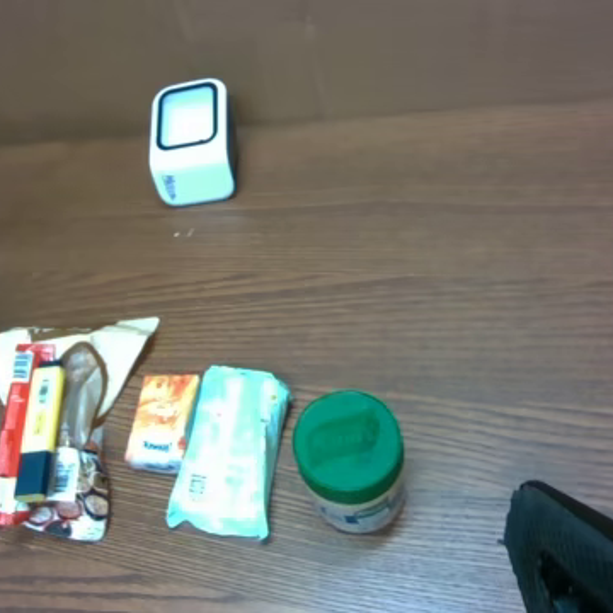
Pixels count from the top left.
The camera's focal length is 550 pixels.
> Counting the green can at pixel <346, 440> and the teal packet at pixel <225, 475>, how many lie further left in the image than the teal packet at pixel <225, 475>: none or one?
none
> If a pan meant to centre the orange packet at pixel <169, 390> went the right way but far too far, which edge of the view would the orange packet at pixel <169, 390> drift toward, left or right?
right
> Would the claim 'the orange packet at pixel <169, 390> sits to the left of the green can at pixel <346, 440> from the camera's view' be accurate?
yes
